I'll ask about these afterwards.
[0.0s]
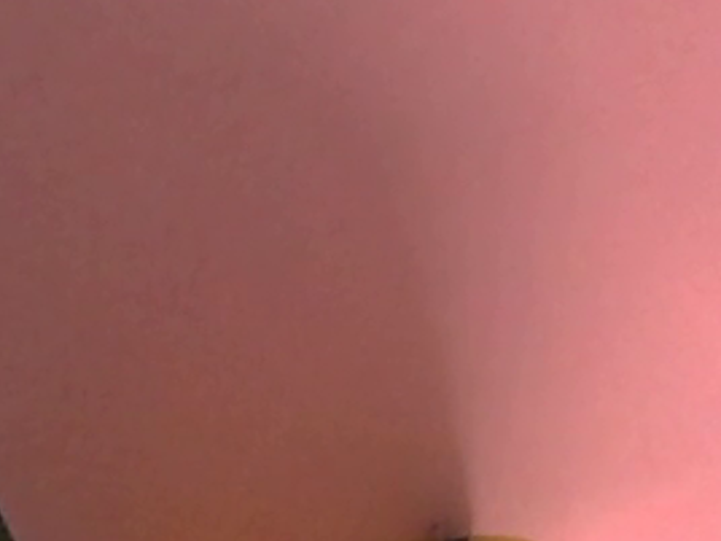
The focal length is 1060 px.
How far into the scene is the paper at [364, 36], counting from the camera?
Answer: 7.1 centimetres
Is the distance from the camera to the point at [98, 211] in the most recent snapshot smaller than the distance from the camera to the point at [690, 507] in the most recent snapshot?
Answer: Yes
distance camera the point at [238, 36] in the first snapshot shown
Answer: 6.7 centimetres
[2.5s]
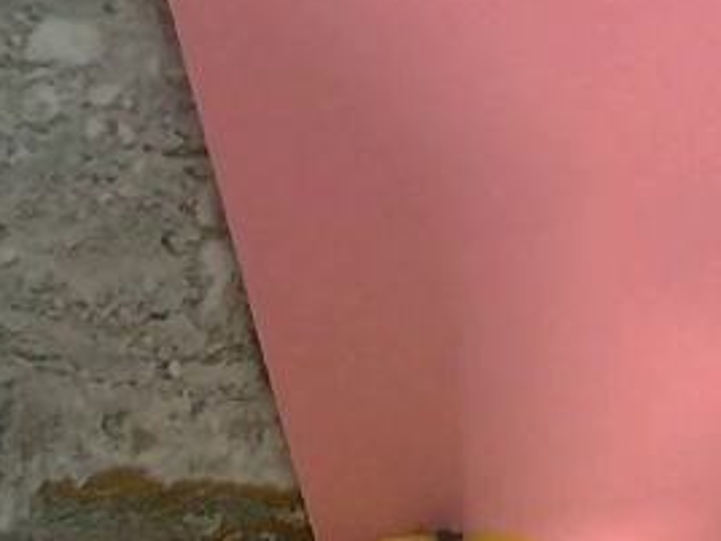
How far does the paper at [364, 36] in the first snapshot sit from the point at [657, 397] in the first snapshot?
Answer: 4.8 centimetres
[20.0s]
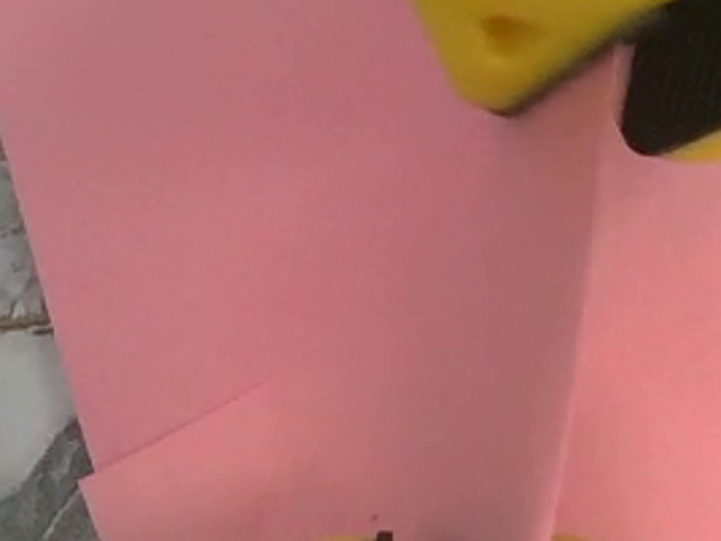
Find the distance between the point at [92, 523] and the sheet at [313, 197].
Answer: 4.5 centimetres
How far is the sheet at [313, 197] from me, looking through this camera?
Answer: 12.7 centimetres
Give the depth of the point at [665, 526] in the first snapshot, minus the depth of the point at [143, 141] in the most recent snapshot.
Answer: -3.0 centimetres
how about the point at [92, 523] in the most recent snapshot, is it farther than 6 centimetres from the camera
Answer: Yes
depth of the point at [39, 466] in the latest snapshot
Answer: 12.8 centimetres
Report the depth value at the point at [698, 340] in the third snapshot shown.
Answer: 12.2 centimetres
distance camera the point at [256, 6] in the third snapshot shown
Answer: 13.6 centimetres
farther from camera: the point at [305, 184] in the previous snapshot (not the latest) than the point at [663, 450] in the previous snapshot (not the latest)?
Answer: No
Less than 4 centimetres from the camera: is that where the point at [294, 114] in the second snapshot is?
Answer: No
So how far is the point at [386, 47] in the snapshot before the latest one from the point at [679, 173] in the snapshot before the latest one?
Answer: 3.0 centimetres
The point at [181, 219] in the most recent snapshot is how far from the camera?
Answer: 13.2 centimetres
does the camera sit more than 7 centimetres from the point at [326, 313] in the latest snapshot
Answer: Yes
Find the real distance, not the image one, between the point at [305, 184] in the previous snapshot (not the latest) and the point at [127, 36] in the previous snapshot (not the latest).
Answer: 1.6 centimetres
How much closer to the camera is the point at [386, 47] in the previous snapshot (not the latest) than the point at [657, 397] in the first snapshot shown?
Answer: 2.4 centimetres
